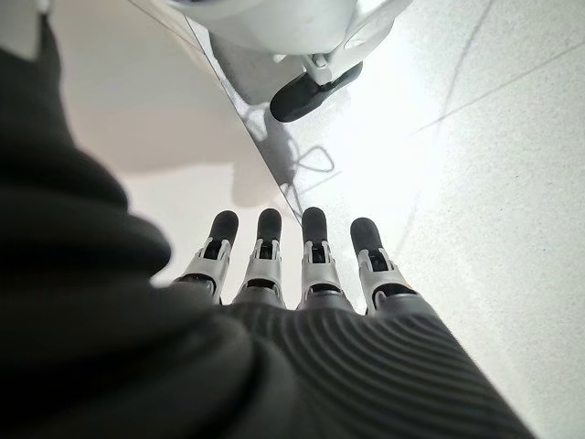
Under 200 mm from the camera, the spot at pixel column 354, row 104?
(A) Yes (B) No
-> B
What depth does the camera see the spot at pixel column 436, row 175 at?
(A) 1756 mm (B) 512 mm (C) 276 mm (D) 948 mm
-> B
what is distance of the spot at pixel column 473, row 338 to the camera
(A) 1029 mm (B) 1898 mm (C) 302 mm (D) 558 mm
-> D
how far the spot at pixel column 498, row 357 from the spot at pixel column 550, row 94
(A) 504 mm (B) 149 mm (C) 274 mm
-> A
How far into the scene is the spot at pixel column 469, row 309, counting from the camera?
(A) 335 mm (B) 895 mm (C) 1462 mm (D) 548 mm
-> D
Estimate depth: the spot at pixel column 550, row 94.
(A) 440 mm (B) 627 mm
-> A
